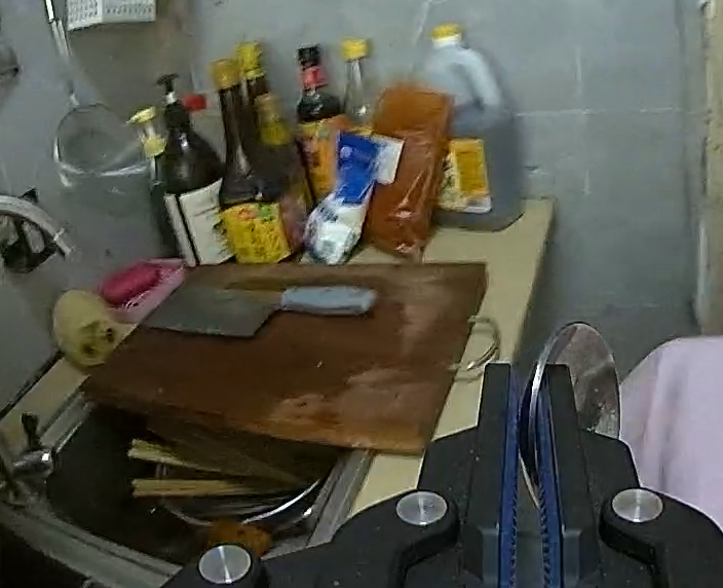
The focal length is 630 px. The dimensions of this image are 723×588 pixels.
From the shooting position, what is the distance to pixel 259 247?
77.3cm

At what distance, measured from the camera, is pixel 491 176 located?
750mm

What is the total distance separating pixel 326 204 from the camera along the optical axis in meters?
0.794

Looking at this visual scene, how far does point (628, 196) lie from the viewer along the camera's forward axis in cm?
79.0

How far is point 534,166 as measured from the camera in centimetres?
81.4

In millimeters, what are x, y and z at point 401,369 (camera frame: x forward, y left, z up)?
(534, -32, -64)

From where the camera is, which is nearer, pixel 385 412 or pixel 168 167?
pixel 385 412

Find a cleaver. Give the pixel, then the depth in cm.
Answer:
[217, 311], 68.7 cm

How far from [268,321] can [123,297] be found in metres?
0.249

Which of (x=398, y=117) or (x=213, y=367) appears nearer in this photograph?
(x=213, y=367)

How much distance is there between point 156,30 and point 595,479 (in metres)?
0.898

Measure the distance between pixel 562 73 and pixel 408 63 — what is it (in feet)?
0.675

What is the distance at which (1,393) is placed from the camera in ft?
2.132

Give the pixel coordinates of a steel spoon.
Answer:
[582, 379]

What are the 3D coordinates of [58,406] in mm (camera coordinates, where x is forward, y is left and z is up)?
(641, 344, -129)

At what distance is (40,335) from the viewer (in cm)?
70.6

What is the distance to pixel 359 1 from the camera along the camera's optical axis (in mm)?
781

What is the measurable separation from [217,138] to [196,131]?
34 mm

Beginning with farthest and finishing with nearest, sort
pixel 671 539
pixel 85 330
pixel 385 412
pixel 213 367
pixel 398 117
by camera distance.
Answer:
pixel 398 117 → pixel 85 330 → pixel 213 367 → pixel 385 412 → pixel 671 539
